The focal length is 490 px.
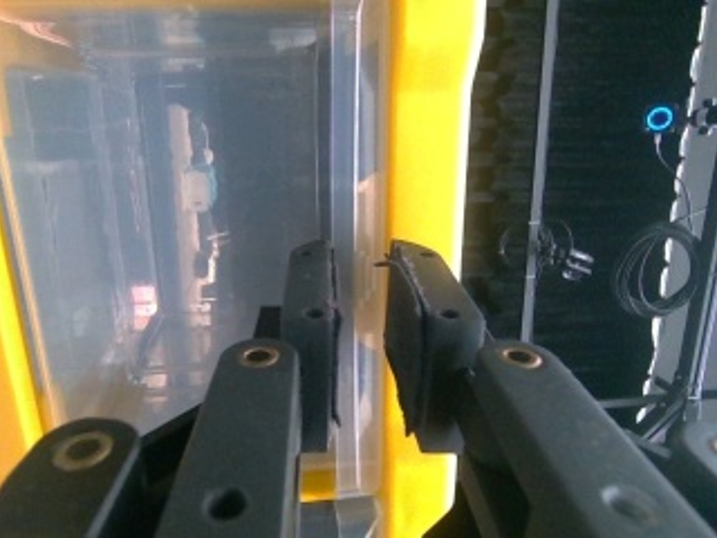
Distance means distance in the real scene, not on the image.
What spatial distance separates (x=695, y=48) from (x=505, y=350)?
2734 mm

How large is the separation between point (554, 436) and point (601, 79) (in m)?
2.44

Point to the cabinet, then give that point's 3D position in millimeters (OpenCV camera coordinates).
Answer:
(424, 124), at (11, -25, 85)

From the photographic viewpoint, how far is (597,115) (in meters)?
2.15

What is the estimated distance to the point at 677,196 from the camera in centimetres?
227.3

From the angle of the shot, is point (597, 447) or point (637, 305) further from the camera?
point (637, 305)

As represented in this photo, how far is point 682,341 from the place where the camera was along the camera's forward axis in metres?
1.41

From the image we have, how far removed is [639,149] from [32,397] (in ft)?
8.33

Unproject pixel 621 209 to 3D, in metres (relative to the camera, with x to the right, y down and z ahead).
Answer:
(1.160, -0.263, 2.240)

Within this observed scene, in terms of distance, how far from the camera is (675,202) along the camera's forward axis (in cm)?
228.5

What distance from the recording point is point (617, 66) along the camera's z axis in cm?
213.4

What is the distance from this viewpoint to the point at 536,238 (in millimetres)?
2174

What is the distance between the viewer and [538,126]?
212.0 cm

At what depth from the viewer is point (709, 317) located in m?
1.34

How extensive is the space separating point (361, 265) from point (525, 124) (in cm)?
222.8

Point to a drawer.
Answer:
[187, 279]

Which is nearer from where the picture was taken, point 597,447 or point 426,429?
point 597,447

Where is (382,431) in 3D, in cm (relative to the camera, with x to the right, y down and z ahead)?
(0.5, 3.4, 10.2)

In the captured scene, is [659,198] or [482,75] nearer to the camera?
[482,75]
